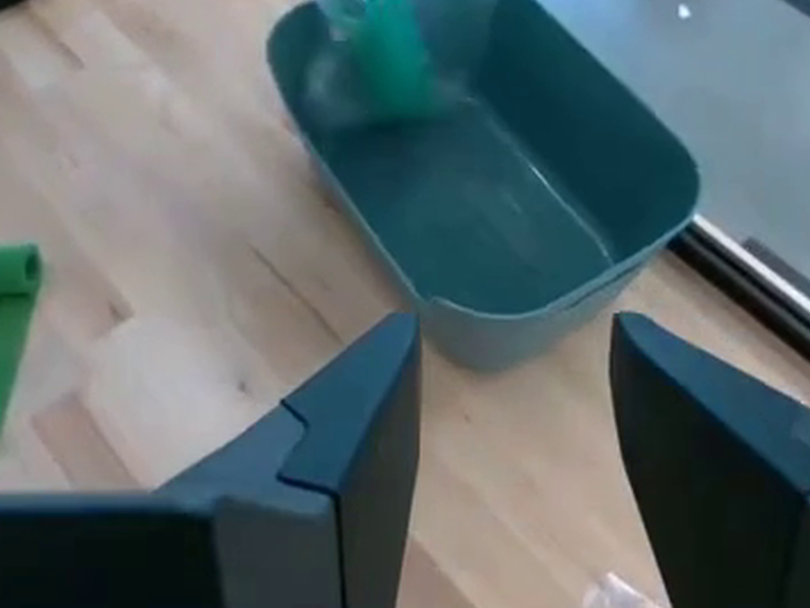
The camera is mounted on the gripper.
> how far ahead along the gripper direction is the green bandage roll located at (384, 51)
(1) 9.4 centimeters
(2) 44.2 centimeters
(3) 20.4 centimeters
(2)
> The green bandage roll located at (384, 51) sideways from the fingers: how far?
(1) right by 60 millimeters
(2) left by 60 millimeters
(2)
